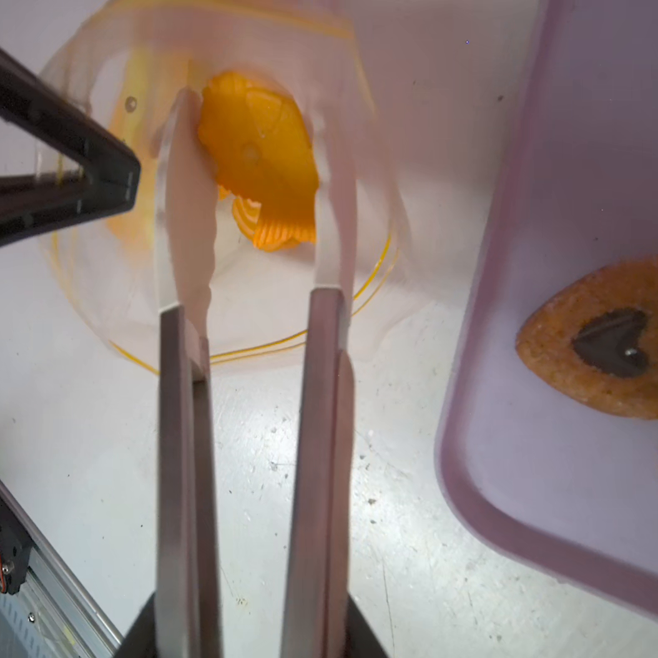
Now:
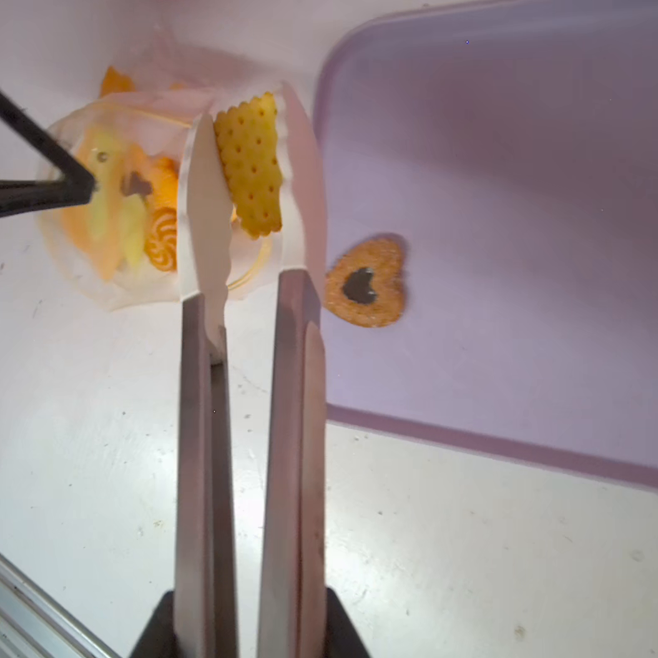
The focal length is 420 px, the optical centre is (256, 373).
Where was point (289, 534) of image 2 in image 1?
moved
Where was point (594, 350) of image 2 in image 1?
out of view
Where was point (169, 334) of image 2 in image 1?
[266, 368]
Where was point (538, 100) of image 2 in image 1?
out of view
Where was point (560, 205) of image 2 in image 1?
out of view
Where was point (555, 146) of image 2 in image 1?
out of view
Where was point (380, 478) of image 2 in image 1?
out of view
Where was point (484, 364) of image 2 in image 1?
out of view
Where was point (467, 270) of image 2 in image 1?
out of view
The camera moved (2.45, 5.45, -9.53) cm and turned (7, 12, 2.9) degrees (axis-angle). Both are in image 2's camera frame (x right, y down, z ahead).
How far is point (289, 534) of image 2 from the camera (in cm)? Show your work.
In image 1: it moved, so can't triangulate
Depth ≈ 8.7 cm
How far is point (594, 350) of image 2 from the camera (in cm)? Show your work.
In image 1: out of view, so can't triangulate
Depth ≈ 22.4 cm
